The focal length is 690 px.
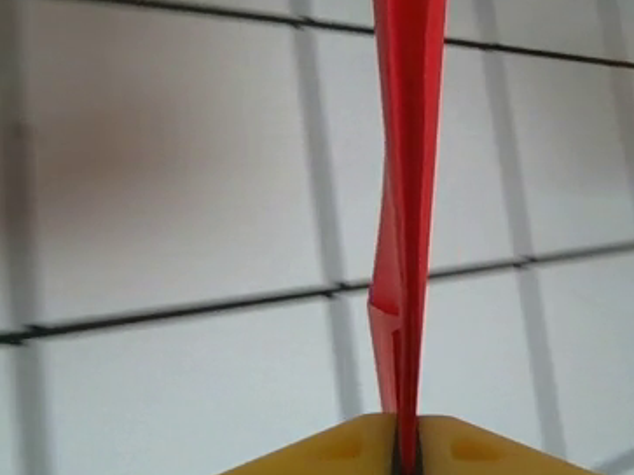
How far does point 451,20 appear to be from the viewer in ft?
0.973

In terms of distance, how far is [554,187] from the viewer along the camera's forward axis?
318mm

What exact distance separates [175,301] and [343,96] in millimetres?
99

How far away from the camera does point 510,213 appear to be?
0.300m

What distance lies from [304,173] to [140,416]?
9.6cm

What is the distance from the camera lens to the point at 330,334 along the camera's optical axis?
0.246 metres

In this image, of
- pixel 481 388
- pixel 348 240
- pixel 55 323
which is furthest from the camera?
pixel 481 388

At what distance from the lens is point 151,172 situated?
0.221m

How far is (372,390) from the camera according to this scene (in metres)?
0.252

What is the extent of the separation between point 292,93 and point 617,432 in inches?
8.67

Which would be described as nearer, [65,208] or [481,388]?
[65,208]

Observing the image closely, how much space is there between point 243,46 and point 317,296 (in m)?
0.091

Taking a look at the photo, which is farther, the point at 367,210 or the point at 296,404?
the point at 367,210

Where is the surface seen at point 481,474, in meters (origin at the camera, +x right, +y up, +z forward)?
(0.017, -0.025, 0.073)

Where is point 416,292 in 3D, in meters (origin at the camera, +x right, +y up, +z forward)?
(0.011, -0.006, 0.077)

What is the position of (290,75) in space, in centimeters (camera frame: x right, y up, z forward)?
(-0.9, 5.9, 25.1)

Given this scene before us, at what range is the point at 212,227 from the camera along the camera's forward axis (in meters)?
0.229

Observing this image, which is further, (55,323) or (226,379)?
(226,379)

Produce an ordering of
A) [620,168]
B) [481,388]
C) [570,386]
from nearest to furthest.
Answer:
[481,388]
[570,386]
[620,168]

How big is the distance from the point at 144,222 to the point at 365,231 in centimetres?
8.2

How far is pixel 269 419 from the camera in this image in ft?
0.758

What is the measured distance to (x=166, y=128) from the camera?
22.5 cm

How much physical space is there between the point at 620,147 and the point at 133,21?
254 mm
